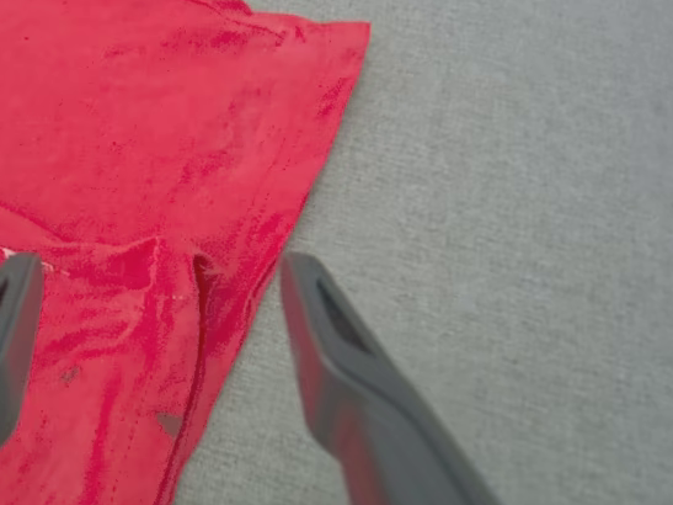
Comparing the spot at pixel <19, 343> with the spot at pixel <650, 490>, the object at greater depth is the spot at pixel <650, 490>.
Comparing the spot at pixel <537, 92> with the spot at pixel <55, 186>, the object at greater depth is the spot at pixel <537, 92>.
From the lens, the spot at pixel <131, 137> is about 22 cm away.
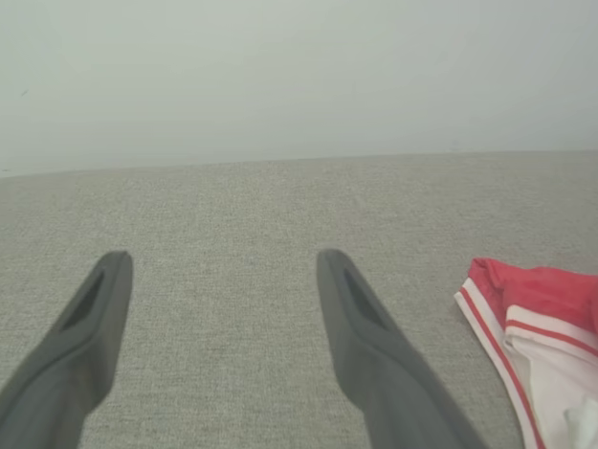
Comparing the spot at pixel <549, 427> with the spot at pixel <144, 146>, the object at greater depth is the spot at pixel <144, 146>.
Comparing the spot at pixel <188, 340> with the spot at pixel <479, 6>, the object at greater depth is the spot at pixel <479, 6>.
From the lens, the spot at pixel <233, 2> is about 56 cm away.
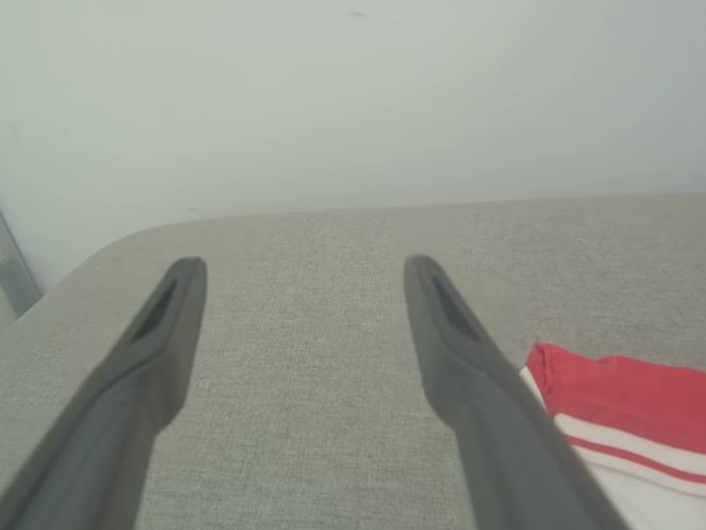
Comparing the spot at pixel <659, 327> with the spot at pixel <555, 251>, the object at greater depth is the spot at pixel <555, 251>.
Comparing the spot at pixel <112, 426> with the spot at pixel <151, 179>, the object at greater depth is the spot at pixel <151, 179>.
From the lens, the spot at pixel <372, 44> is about 56 cm away.
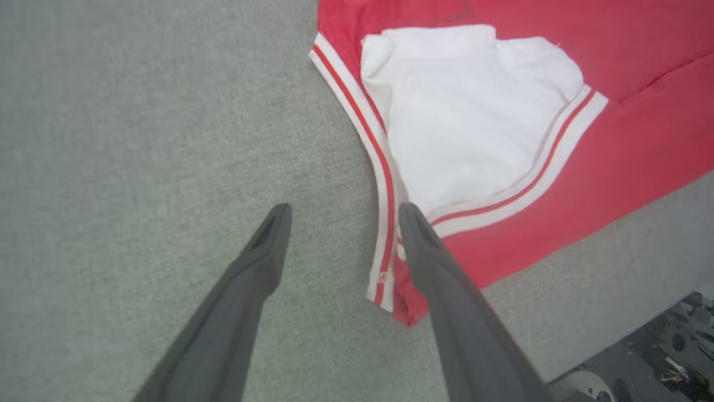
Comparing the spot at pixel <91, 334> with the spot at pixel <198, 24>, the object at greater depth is the spot at pixel <198, 24>.
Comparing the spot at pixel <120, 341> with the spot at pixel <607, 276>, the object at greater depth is the spot at pixel <607, 276>.
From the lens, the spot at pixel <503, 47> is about 17 cm away.
